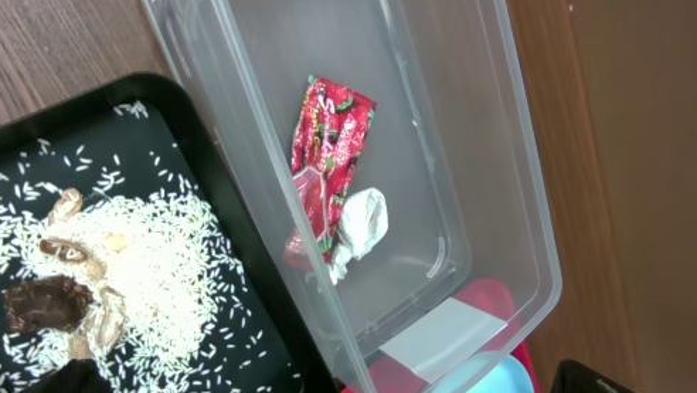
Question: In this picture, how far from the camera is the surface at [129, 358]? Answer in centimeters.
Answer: 28

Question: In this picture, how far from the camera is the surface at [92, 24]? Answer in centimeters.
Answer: 27

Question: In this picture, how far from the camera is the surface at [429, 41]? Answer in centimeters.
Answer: 36

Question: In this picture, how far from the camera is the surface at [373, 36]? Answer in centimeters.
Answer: 37

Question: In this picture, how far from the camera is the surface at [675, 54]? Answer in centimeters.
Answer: 45

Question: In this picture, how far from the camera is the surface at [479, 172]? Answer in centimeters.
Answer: 37

